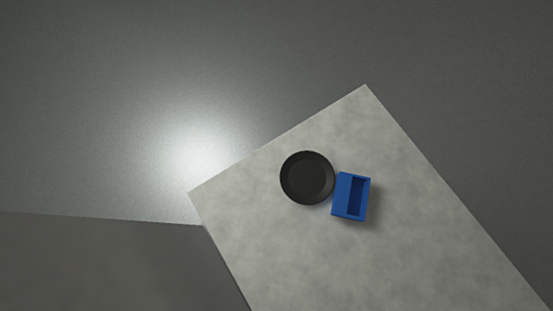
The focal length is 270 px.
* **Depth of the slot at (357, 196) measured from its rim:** 3.6 centimetres
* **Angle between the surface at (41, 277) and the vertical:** 0°
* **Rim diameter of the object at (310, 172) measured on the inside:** 16.4 centimetres
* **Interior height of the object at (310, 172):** 1.0 centimetres
